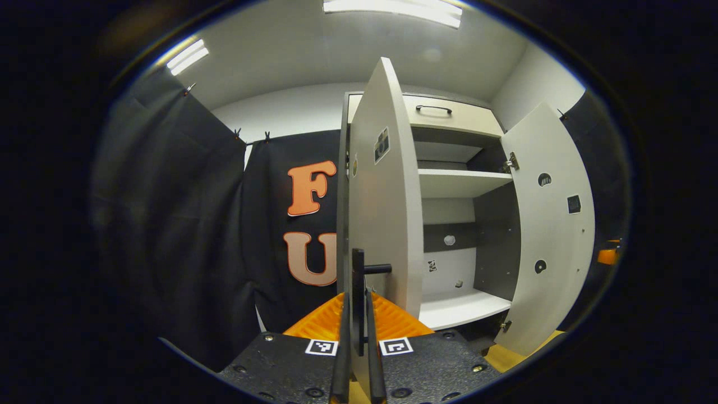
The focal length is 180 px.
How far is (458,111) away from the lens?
38.2 cm

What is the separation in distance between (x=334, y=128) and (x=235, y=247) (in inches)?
39.22

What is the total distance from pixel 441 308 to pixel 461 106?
75.4 cm

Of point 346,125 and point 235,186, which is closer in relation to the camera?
point 346,125

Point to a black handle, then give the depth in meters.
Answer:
[359,292], 0.120 meters

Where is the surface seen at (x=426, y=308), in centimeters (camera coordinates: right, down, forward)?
(24.8, 42.2, 51.0)

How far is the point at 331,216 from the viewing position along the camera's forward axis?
0.886 meters

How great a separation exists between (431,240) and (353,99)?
59.5cm

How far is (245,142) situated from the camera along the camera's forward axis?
3.394ft

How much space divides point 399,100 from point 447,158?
0.563m

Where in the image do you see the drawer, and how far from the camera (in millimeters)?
(449, 114), 382 millimeters

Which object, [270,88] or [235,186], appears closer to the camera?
[235,186]

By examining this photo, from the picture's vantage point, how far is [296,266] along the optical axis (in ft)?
2.762

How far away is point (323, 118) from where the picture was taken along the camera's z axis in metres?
1.462

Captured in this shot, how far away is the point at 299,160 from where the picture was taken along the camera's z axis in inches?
36.61

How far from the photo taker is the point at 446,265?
598 mm

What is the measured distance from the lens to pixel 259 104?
5.079ft

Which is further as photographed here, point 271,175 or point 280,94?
point 280,94

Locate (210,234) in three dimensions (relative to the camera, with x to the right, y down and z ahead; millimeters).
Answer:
(-693, 161, 631)

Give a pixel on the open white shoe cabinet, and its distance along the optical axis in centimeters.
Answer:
(460, 182), 41.3 centimeters
